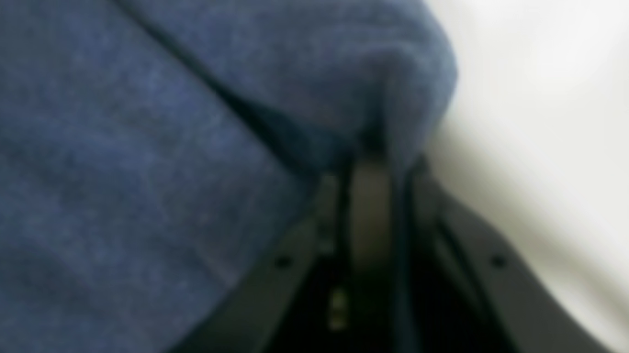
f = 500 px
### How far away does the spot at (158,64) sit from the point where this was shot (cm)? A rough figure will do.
15 cm

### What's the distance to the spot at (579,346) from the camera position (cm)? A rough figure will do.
6 cm

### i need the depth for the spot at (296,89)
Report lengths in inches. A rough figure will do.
5 in

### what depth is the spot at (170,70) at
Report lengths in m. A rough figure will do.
0.15 m

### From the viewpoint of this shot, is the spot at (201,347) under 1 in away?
no

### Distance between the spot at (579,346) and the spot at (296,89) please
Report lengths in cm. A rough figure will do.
9 cm

